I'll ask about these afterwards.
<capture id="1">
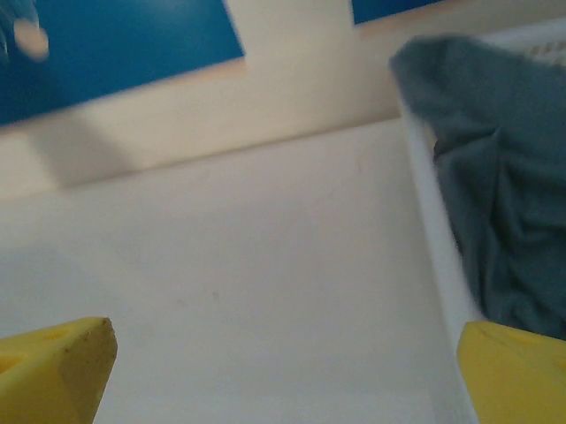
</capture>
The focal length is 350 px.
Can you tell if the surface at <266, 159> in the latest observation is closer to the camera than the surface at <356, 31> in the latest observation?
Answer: no
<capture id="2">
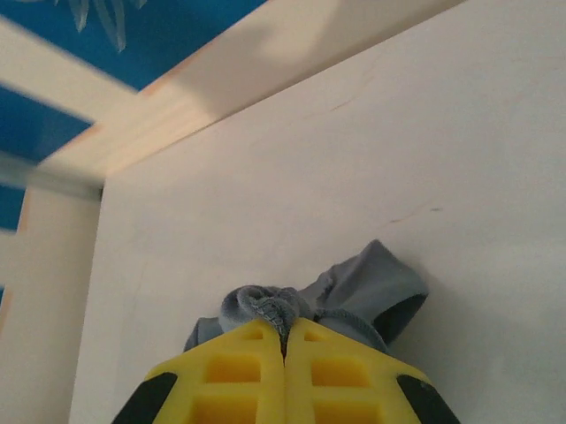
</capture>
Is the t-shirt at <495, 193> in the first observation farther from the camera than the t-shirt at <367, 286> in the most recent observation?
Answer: no
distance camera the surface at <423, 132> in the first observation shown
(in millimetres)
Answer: 275
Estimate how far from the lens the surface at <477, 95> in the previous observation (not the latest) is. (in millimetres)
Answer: 273
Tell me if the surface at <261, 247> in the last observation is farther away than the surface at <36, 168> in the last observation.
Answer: no
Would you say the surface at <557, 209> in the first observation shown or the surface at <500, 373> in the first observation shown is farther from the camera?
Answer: surface at <557, 209> in the first observation shown
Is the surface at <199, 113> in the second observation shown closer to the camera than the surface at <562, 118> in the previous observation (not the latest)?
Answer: no
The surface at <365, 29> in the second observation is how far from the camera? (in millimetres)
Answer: 414
